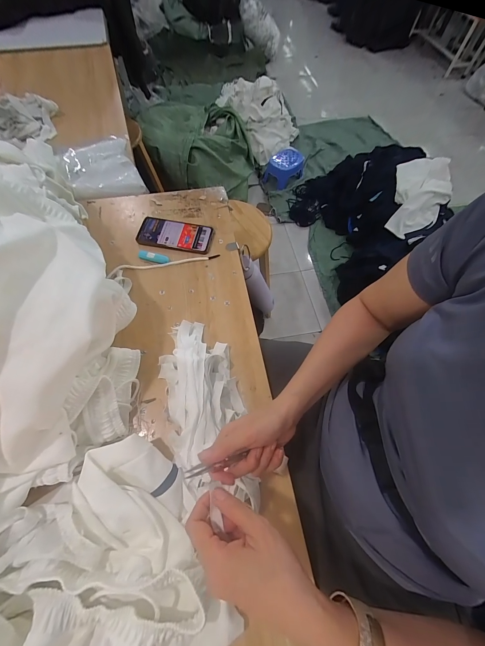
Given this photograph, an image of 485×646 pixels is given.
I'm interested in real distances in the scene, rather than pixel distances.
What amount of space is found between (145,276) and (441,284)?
50.6cm

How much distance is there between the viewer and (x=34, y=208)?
41.1 centimetres

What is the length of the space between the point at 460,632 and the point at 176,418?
0.37 metres

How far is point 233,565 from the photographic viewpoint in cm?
22.4

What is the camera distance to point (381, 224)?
1.40m

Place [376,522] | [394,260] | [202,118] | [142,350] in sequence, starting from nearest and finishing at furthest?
[376,522] < [142,350] < [394,260] < [202,118]

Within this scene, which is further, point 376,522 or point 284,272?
point 284,272

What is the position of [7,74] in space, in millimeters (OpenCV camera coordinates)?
(-835, -884, 945)

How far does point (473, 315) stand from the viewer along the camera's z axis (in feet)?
0.67

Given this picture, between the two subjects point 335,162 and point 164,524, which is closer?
point 164,524

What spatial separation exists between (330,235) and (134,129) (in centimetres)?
114.2

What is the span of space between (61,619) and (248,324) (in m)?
0.45

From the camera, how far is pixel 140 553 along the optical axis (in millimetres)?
347

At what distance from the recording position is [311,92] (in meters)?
2.21

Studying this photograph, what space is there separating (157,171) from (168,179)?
7.8 cm

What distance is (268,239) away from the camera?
0.90m

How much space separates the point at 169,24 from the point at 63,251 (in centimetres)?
265.8

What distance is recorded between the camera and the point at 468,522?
184mm

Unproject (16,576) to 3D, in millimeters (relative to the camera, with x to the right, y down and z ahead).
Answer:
(-267, 299, 314)

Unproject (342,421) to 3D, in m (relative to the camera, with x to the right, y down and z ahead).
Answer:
(0.134, 0.133, 0.358)

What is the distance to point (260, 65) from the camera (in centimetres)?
202.0

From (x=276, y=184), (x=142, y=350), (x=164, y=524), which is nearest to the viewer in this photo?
(x=164, y=524)

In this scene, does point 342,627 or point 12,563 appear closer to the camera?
point 342,627
